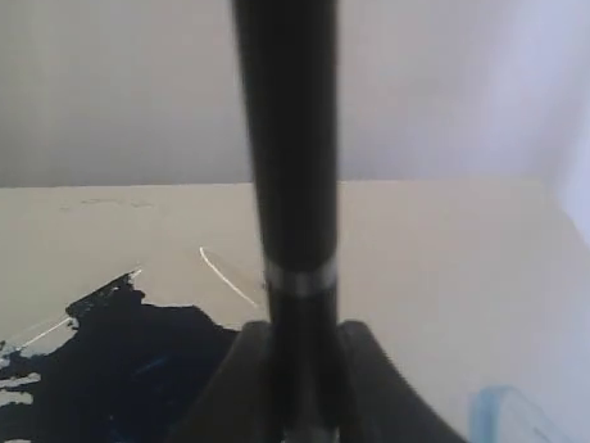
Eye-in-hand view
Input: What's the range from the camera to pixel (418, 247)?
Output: 61.4 cm.
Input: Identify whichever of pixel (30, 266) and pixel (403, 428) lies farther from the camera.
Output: Pixel (30, 266).
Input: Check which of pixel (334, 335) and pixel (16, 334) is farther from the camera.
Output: Pixel (16, 334).
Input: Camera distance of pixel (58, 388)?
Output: 46.7 cm.
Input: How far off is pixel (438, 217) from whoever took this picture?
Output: 65.2 cm.
